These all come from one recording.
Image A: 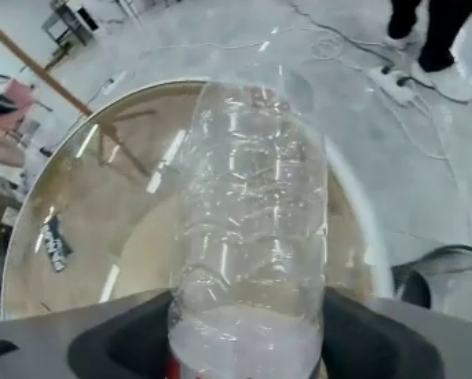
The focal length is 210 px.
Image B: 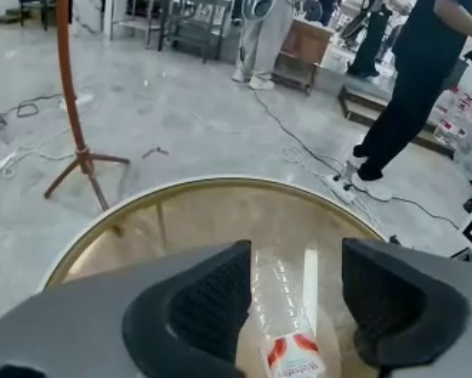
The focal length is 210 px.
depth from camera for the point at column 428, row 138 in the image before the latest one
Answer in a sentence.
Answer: The estimated depth of the point at column 428, row 138 in the image before the latest one from the camera is 54.3 centimetres.
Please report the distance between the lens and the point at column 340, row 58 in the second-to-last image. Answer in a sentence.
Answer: The distance between the camera and the point at column 340, row 58 in the second-to-last image comes out to 80.1 centimetres.
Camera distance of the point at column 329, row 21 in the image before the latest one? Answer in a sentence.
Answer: From the lens, the point at column 329, row 21 in the image before the latest one is about 94.5 centimetres away.
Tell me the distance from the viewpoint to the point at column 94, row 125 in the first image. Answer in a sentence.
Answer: The distance from the camera to the point at column 94, row 125 in the first image is 35.9 centimetres.
